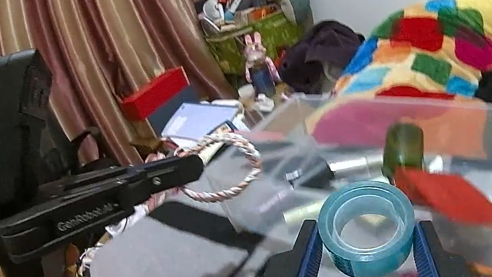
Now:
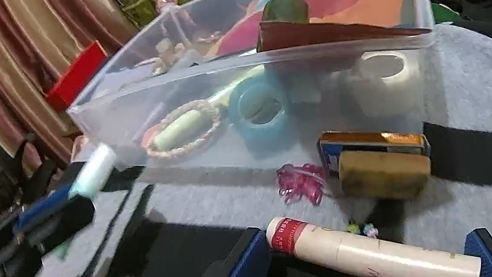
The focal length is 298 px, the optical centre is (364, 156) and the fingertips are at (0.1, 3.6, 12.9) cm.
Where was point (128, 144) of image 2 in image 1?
[251, 211]
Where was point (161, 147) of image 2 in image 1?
[285, 226]
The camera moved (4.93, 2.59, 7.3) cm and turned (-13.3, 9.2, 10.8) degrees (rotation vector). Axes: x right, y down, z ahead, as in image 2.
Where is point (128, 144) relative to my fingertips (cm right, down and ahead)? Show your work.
Match in image 1: (251, 211)
Lens distortion: too large to triangulate
Estimated depth ≈ 16.5 cm
Right of the camera ≈ -17.0 cm
Down from the camera ≈ -0.9 cm
From the fingertips = (right, down, depth) − fingertips = (-17.0, -0.9, 16.5) − (0.1, 3.6, 12.9) = (-17.1, -4.5, 3.6) cm
Would the fingertips close on that exact spot? no
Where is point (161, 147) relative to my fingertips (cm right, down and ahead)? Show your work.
Match in image 1: (285, 226)
Lens distortion: too large to triangulate
Estimated depth ≈ 16.4 cm
Right of the camera ≈ -13.5 cm
Down from the camera ≈ -0.6 cm
From the fingertips = (right, down, depth) − fingertips = (-13.5, -0.6, 16.4) − (0.1, 3.6, 12.9) = (-13.6, -4.2, 3.5) cm
Would the fingertips close on that exact spot? no
